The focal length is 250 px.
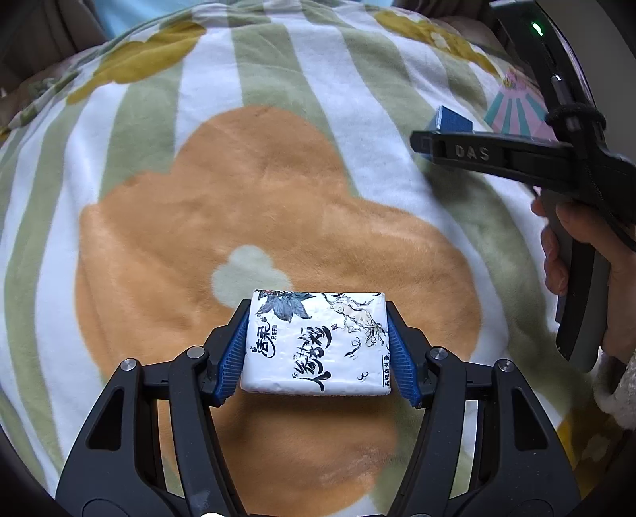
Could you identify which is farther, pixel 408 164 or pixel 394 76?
pixel 394 76

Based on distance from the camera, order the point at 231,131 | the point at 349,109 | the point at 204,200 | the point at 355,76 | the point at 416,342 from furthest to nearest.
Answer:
1. the point at 355,76
2. the point at 349,109
3. the point at 231,131
4. the point at 204,200
5. the point at 416,342

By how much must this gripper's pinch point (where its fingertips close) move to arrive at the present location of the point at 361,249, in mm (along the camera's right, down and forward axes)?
(27, -32, 17)

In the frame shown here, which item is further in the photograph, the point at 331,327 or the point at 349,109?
the point at 349,109

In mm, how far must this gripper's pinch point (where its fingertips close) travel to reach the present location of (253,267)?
43

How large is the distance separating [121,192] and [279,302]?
5.96 inches

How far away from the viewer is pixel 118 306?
10.2cm

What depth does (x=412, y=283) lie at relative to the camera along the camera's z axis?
0.139 m

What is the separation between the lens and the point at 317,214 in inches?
6.15

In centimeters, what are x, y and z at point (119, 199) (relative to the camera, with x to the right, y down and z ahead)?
(-14.6, -3.4, 13.6)

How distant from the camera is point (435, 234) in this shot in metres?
0.157

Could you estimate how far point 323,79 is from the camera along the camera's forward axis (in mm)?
216

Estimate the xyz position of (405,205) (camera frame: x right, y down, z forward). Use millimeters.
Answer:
(64, -29, 169)

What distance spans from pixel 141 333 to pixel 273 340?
0.252 ft

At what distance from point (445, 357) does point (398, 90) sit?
273 mm

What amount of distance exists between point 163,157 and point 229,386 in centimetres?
17.1

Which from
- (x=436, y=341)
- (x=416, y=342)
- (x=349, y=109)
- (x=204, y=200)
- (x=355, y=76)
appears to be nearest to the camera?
(x=416, y=342)

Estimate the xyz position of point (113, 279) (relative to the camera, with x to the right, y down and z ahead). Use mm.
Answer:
(-122, 21, 109)

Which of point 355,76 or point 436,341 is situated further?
point 355,76

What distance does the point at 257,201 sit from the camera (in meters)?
0.155

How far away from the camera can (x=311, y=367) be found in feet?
0.278

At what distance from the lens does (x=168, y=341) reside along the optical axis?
0.103m

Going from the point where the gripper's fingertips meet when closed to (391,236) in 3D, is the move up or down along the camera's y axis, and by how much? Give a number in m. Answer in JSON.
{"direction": "up", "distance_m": 0.041}

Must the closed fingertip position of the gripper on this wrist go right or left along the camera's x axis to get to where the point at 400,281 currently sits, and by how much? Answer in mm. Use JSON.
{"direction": "right", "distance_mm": 50}

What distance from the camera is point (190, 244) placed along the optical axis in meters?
0.135

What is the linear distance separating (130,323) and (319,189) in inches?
5.78

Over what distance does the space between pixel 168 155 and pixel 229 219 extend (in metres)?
0.083
